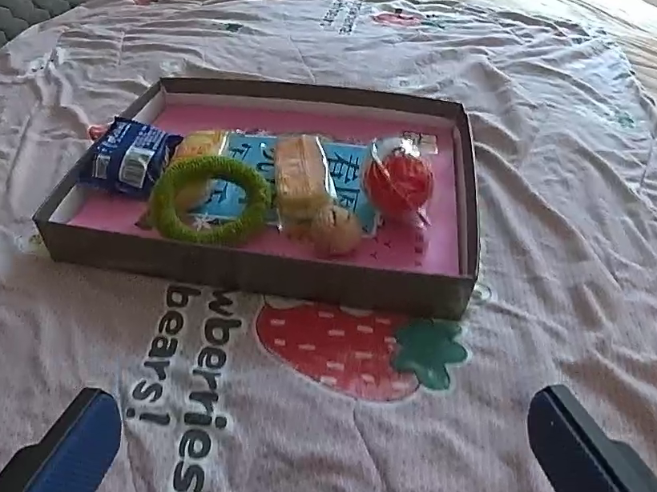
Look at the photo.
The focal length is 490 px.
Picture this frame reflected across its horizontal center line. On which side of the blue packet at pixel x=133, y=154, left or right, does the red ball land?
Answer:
right
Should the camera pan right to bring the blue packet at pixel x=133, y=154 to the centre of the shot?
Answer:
no
